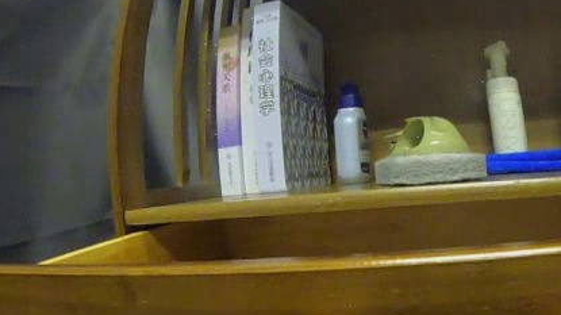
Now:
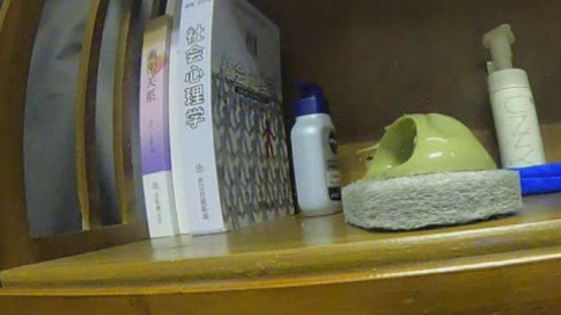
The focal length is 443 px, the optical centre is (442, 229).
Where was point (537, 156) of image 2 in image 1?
[521, 145]
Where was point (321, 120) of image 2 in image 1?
[356, 113]
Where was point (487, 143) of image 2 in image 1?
[476, 136]
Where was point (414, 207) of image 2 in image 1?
[419, 171]
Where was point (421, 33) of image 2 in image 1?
[436, 42]
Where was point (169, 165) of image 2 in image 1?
[240, 142]
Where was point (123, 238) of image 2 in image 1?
[203, 195]
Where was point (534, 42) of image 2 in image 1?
[529, 52]
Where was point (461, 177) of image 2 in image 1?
[447, 155]
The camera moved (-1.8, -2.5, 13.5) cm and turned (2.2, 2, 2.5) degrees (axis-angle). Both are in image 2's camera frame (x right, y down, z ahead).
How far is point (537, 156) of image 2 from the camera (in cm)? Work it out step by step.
Same point in image 1: (521, 145)
Lens distortion: too large to triangulate
Estimated depth ~ 41.8 cm
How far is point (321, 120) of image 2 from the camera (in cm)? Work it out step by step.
Same point in image 1: (356, 113)
Lens distortion: too large to triangulate
Estimated depth ~ 37.3 cm
